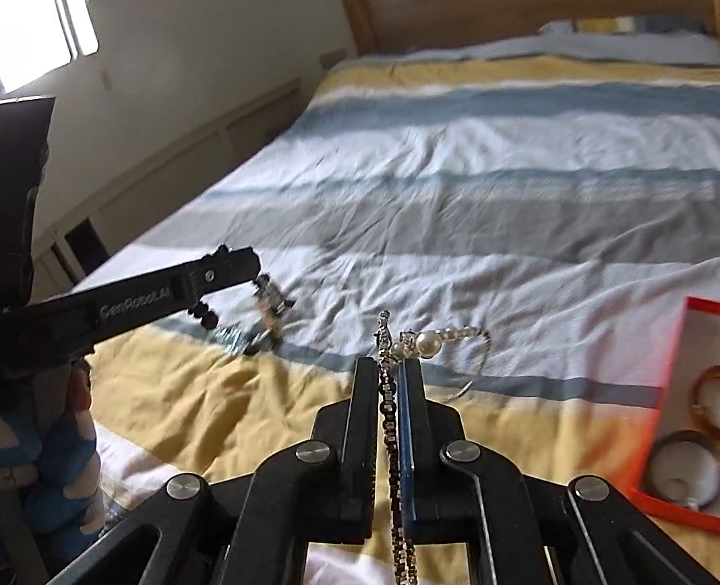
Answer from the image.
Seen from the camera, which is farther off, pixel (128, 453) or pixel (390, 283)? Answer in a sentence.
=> Between pixel (128, 453) and pixel (390, 283), the object deeper in the scene is pixel (390, 283).
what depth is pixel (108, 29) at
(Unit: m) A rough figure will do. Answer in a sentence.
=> The range from the camera to pixel (108, 29) is 1.17 meters.
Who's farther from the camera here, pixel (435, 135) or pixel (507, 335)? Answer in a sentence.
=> For pixel (435, 135) versus pixel (507, 335), the deeper object is pixel (435, 135).
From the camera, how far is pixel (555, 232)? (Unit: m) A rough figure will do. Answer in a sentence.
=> The scene depth at pixel (555, 232) is 0.50 meters.
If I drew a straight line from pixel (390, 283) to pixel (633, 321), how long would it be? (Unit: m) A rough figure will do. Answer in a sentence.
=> The estimated distance from pixel (633, 321) to pixel (390, 283) is 0.29 meters.
